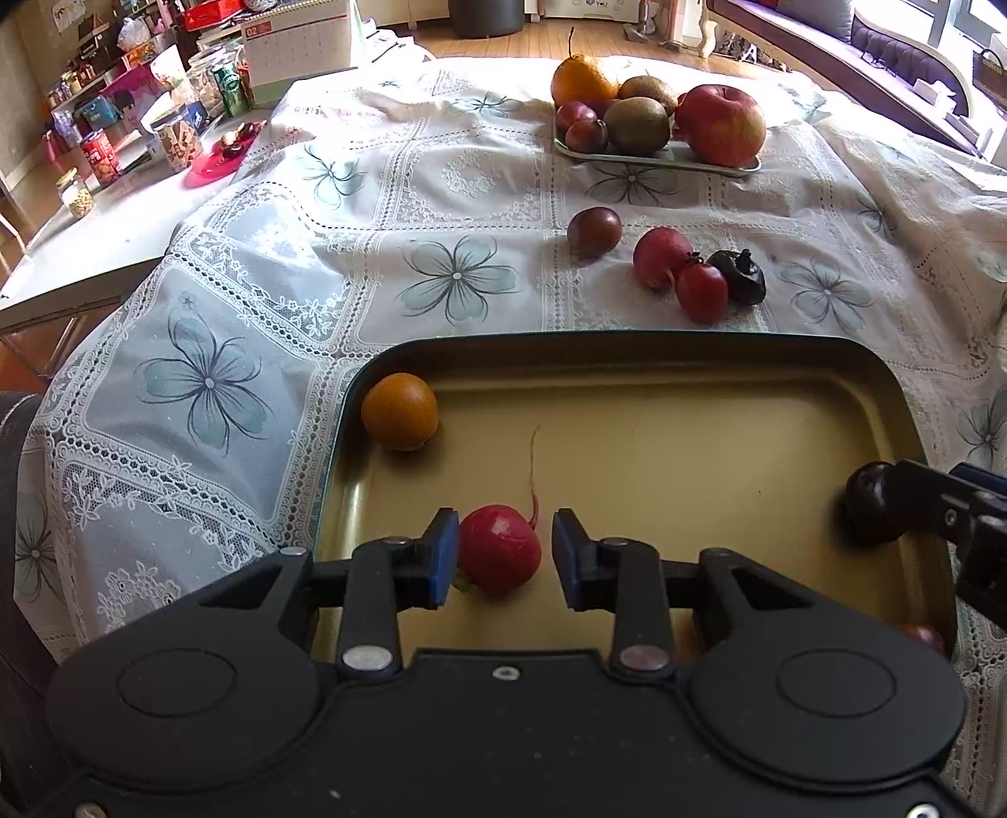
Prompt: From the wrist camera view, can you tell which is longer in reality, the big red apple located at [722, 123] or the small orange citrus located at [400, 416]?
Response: The big red apple.

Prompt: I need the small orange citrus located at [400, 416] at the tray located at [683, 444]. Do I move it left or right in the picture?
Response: Right.

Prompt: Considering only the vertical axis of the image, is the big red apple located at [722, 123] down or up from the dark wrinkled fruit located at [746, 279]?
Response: Up.

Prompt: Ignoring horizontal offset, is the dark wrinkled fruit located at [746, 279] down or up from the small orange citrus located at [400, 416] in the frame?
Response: Up.

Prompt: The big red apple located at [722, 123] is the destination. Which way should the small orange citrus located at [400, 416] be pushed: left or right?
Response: Right.

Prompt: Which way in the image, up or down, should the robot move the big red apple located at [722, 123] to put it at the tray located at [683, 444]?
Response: Down.

